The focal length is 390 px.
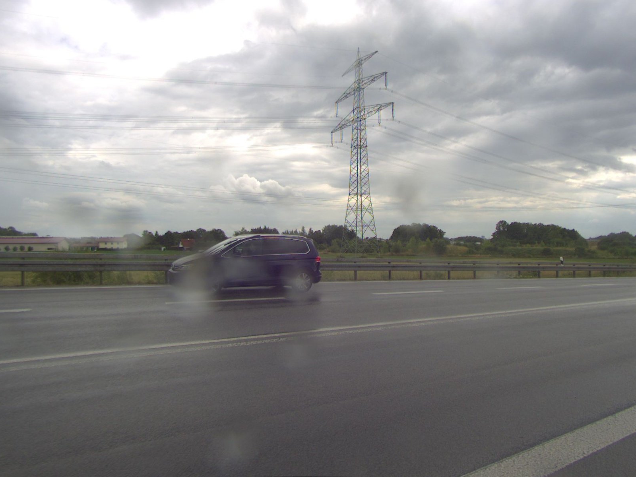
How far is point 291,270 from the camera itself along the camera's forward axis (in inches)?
448

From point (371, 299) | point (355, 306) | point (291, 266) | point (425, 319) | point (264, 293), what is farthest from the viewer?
point (291, 266)

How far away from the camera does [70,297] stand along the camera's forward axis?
8.66 meters

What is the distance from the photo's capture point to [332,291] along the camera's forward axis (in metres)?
11.4

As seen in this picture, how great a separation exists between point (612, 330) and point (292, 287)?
7.61 m

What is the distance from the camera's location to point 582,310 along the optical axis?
9.15 m

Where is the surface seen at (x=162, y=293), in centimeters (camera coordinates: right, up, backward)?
(-387, -132, -961)

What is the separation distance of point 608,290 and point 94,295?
1595 cm

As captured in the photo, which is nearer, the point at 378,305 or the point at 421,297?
the point at 378,305

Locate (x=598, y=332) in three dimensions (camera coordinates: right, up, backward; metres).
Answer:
(4.79, -1.54, -6.81)

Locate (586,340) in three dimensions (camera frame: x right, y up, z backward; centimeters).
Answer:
(420, -153, -625)

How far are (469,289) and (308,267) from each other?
5.40 metres

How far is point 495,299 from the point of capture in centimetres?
1076

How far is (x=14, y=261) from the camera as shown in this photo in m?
10.9

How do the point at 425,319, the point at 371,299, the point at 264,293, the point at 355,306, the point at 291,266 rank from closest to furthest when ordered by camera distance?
the point at 425,319
the point at 355,306
the point at 371,299
the point at 264,293
the point at 291,266

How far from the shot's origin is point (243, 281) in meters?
10.7

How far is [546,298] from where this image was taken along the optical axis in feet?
36.7

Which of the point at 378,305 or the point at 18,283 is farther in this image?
the point at 18,283

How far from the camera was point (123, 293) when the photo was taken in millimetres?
9342

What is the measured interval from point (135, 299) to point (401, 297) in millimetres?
6590

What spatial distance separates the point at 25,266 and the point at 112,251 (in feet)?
7.57

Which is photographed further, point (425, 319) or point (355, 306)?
point (355, 306)

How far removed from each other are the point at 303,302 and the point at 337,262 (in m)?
3.22
